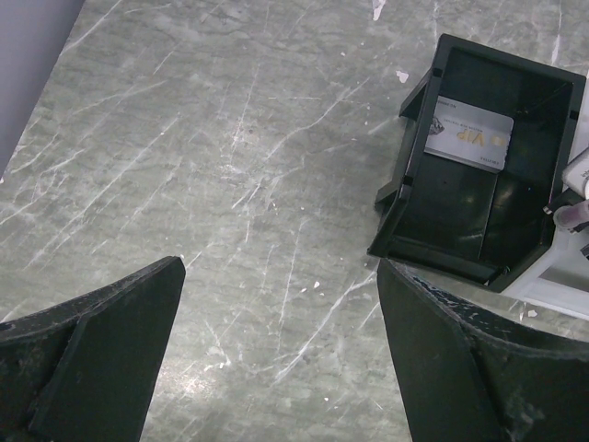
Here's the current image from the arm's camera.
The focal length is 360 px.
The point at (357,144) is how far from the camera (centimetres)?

Estimated at 35 centimetres.

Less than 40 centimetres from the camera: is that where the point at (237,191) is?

Yep

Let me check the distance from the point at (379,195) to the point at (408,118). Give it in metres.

Looks like 0.09 metres.

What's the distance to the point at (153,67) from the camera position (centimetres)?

It's 35 centimetres away.

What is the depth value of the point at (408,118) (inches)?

Around 14 inches.

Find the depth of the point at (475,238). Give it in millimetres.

I'd say 338 millimetres.

